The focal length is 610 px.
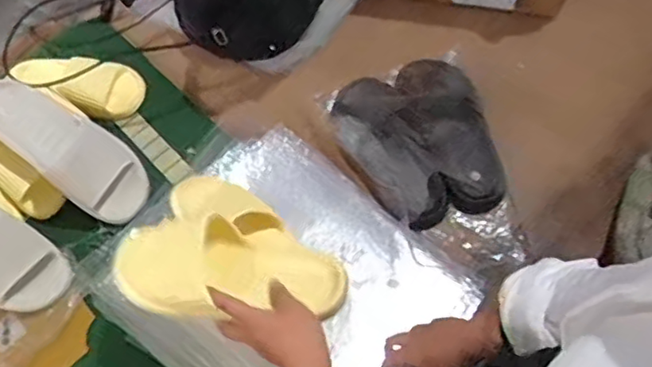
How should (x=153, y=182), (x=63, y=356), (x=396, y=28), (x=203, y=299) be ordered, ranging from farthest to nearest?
(x=396, y=28) → (x=153, y=182) → (x=63, y=356) → (x=203, y=299)

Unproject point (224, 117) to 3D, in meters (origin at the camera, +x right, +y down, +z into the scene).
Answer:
(-0.160, -0.105, 0.966)

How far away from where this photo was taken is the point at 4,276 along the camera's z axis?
2.709 feet

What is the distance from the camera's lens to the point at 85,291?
84.1cm

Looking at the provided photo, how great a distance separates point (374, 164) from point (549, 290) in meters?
0.350

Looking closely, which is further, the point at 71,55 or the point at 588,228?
the point at 71,55

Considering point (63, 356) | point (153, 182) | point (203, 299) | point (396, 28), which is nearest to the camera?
point (203, 299)

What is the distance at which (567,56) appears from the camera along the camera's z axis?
0.983m

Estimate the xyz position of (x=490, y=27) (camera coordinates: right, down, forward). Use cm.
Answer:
(27.6, -26.2, 102.5)

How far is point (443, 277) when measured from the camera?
813mm

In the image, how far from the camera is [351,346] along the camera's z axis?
2.546 ft

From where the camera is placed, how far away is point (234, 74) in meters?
1.008

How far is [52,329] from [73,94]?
1.166ft

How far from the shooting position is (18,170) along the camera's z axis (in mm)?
896

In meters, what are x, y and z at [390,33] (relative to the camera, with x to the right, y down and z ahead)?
(0.110, -0.259, 1.056)

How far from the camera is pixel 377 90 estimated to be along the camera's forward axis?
3.030ft

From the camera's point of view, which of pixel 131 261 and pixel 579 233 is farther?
pixel 579 233

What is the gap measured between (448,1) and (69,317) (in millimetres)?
762

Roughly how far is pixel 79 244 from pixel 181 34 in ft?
1.288

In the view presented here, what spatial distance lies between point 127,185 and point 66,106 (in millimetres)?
158

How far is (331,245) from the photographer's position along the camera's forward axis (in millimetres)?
846

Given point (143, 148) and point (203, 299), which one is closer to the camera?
point (203, 299)

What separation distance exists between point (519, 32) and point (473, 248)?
403 mm
